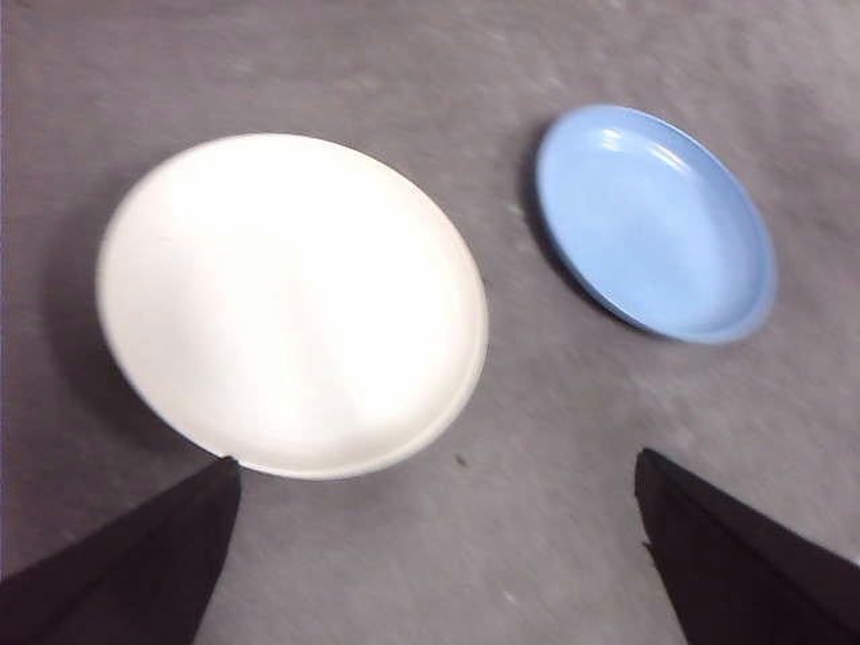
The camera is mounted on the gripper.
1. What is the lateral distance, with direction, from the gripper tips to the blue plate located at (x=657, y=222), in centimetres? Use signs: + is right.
17.1
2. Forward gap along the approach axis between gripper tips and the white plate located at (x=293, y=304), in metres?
0.225
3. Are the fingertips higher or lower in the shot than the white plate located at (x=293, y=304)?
lower
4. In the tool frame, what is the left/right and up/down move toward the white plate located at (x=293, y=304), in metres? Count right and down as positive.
-0.085, 0.041
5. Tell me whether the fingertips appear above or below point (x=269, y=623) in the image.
above
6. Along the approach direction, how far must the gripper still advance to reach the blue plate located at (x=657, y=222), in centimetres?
37.6
